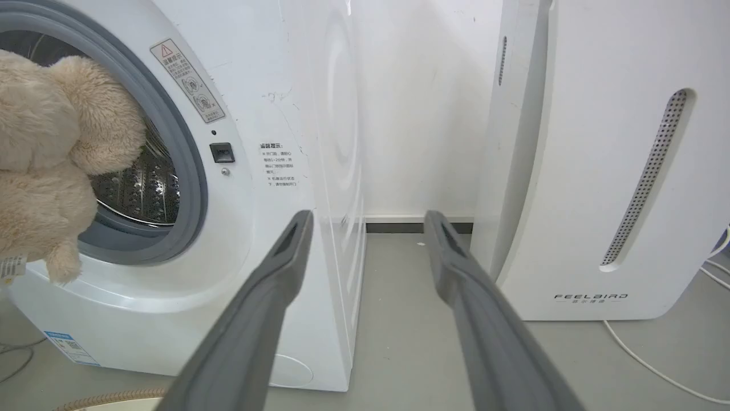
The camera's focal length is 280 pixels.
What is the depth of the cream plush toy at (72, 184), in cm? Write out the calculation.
Actual size: about 22.2 cm
Opposite edges: (72, 279), (73, 56)
Apparent size = sqrt((73 - 72)^2 + (279 - 56)^2) = 223 px
Depth = focal length * actual size / apparent size = 280 * 22.2 / 223 = 27.9 cm
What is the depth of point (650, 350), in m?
0.545
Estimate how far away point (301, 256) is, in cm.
9.3
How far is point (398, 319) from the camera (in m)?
0.670
